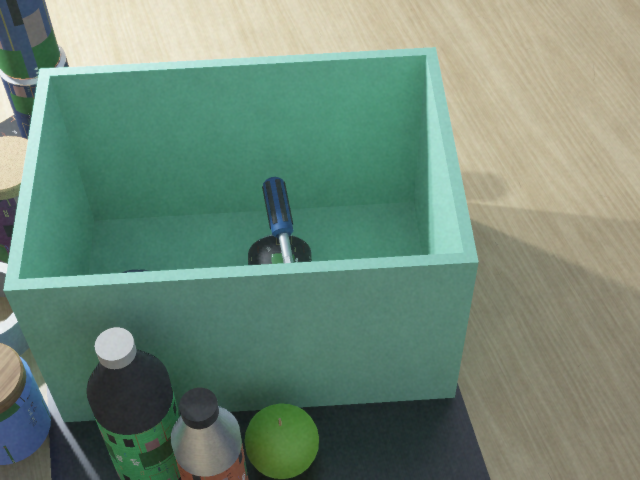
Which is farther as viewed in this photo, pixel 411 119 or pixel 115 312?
pixel 411 119

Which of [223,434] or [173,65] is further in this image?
[173,65]

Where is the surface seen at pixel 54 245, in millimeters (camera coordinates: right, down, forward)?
(-246, 5, 934)

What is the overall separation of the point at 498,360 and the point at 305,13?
22.75 inches

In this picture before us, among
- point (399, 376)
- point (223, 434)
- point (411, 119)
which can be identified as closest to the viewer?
point (223, 434)

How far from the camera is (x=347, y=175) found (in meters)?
1.092

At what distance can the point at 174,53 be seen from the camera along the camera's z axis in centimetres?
130.4

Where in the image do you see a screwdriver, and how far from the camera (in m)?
(279, 214), 1.005 m

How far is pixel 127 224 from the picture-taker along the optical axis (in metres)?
1.121

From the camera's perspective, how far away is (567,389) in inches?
38.91

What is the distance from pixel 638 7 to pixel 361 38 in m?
0.375

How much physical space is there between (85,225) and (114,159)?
0.270ft

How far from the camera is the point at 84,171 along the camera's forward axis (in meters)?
1.062

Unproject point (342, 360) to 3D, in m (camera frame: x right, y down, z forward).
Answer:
(0.020, 0.110, 0.915)

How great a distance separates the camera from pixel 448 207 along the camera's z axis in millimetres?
882

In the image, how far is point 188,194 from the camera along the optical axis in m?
1.101

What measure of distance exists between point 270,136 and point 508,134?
323 millimetres

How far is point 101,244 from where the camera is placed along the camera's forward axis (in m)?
1.104
